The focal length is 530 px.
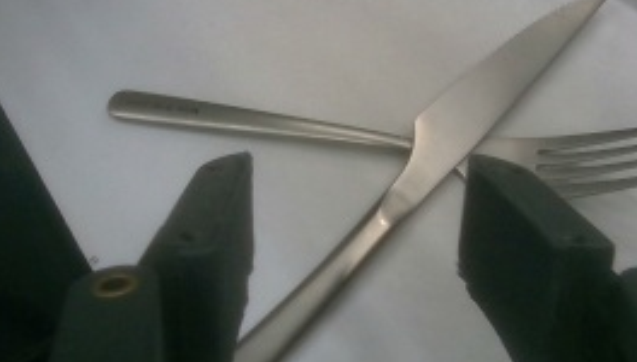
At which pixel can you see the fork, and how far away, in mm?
(573, 158), 175 mm

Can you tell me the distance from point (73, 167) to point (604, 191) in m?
0.18

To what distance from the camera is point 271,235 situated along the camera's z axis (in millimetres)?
173

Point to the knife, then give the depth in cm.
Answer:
(428, 150), 18.0 cm

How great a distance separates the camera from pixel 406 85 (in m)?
0.20

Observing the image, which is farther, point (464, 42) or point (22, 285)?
point (22, 285)

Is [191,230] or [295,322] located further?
[295,322]

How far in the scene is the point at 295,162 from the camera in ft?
0.60

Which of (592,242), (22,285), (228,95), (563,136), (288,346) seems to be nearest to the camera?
(592,242)

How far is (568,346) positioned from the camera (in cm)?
7.3

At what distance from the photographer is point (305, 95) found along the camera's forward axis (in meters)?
0.20

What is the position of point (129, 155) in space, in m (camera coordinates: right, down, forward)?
(-0.069, -0.009, 0.191)

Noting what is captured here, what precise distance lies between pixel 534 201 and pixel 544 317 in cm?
1.8

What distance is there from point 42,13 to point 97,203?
0.10 metres

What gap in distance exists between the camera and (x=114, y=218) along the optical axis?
18.0 cm

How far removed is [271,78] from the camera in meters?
0.20

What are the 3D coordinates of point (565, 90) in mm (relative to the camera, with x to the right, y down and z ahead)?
(90, -33, 189)

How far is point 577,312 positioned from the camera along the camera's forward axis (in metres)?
0.07

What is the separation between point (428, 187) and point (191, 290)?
0.381ft
